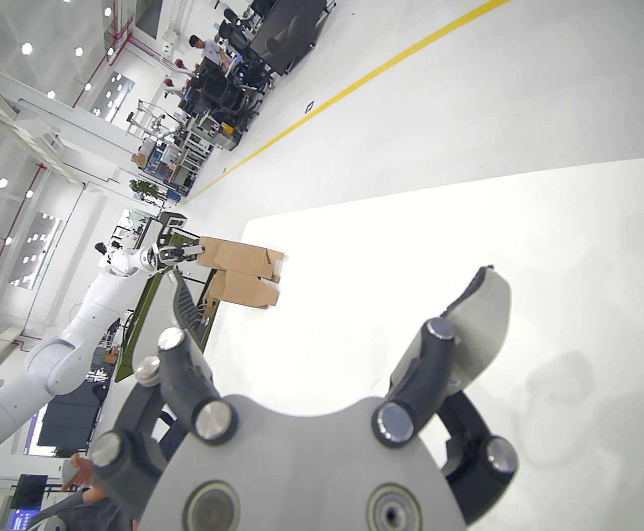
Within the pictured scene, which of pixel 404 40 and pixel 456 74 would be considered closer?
pixel 456 74

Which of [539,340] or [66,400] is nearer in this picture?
[539,340]

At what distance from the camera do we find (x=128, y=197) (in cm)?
557.4

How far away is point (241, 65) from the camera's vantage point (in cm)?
336.5

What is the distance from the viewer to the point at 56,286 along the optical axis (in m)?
4.79

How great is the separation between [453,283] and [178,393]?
12.25 inches

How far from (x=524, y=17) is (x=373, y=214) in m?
1.49

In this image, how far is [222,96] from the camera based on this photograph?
321.0 centimetres

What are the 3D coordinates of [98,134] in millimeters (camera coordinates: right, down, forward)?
(-4398, -2428, 4534)

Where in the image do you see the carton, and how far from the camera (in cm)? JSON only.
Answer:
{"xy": [241, 277], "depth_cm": 58.6}

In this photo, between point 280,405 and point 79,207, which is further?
point 79,207

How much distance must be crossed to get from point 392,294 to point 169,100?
22.276 feet

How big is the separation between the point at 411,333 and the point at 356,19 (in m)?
3.20

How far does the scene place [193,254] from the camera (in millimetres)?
620

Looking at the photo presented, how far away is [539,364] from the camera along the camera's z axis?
0.20 meters

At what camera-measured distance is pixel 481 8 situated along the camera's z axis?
116.6 centimetres

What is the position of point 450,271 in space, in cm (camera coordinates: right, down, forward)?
(17.5, 2.3, 29.9)

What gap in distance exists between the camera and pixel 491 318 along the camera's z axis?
0.239ft
